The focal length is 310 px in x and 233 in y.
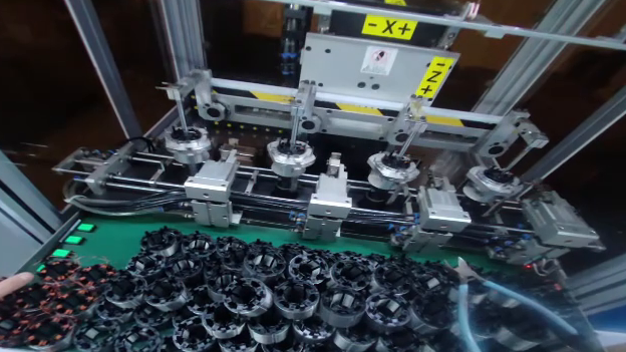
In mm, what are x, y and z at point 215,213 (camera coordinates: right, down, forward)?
(-160, 85, 498)

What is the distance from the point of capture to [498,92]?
44.60 inches

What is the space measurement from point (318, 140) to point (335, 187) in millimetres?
309

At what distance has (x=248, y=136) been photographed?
1202 millimetres

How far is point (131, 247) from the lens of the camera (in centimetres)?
47.2

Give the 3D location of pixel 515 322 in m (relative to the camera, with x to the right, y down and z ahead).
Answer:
(0.227, 0.217, 0.324)

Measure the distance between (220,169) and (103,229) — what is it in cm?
26.9

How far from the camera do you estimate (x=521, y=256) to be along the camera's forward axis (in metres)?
0.513

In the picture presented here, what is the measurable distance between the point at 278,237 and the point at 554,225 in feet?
1.417

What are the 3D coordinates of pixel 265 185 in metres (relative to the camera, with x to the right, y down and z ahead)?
(-0.101, 0.032, 0.655)

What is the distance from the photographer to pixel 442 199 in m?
0.488

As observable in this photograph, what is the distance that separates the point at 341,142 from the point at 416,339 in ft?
1.883

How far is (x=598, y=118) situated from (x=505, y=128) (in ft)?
1.063

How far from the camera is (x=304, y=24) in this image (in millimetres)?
556

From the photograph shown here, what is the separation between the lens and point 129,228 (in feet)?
1.719

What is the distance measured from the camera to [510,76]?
1106 mm

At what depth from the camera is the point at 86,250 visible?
1.551 ft
